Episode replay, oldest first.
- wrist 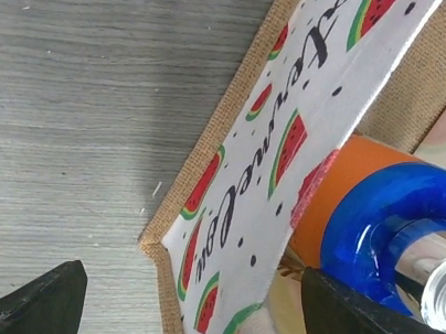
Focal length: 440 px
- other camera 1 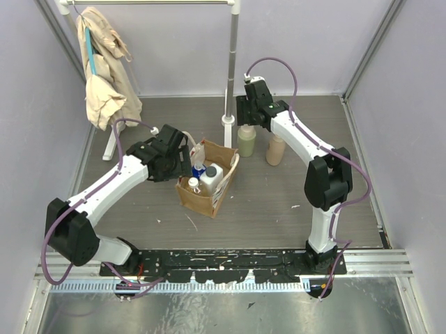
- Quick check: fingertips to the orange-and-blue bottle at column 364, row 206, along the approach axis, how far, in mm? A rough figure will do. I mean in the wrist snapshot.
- 8 millimetres
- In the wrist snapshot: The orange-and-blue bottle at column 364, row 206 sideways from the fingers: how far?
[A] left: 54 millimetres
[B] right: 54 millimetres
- [B]
